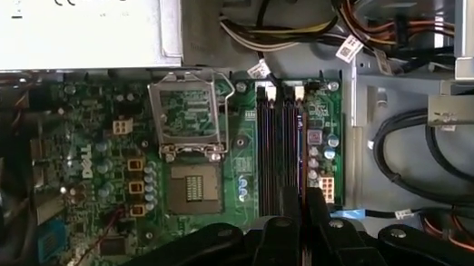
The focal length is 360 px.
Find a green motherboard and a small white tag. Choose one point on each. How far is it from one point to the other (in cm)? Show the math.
Green motherboard: pixel (152, 189), depth: about 27.7 cm
Small white tag: pixel (351, 45), depth: about 25.5 cm
Difference in the image plane: about 18.5 cm
Depth difference = 27.7 - 25.5 = 2.2 cm
Straight-line distance = sqrt(difference in the image plane^2 + depth difference^2) = sqrt(18.5^2 + 2.2^2) = 18.6 cm
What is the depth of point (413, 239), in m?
0.106
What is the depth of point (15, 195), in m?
0.216
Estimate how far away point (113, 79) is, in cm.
28.0
